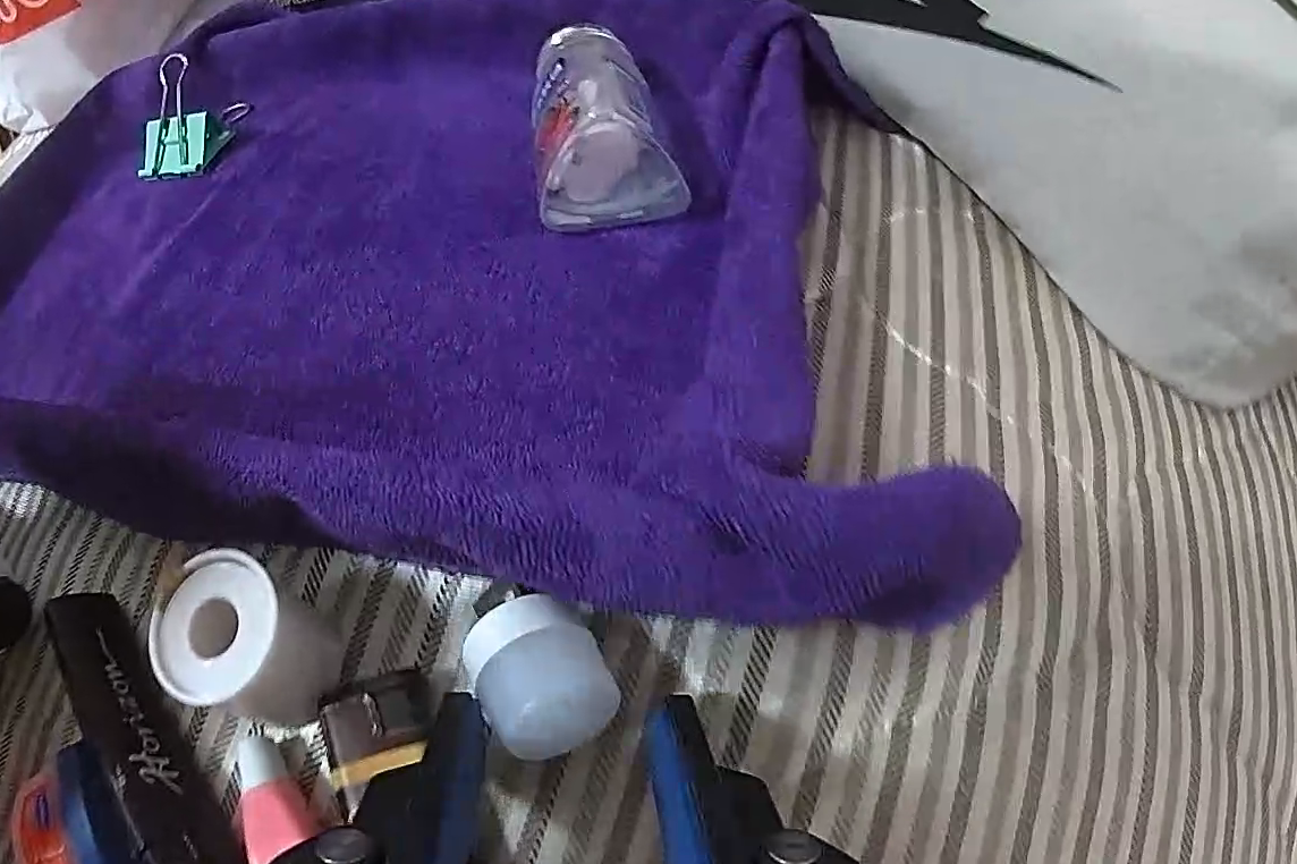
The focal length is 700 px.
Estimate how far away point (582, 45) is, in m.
0.168
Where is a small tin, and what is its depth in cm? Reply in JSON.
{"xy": [61, 828], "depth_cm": 11.0}
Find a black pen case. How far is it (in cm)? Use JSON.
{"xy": [141, 764], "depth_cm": 12.0}
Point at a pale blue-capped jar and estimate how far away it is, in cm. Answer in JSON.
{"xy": [545, 675], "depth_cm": 11.0}
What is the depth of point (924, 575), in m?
0.100
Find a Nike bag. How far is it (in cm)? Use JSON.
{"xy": [1060, 50], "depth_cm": 10.6}
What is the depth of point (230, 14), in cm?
22.8
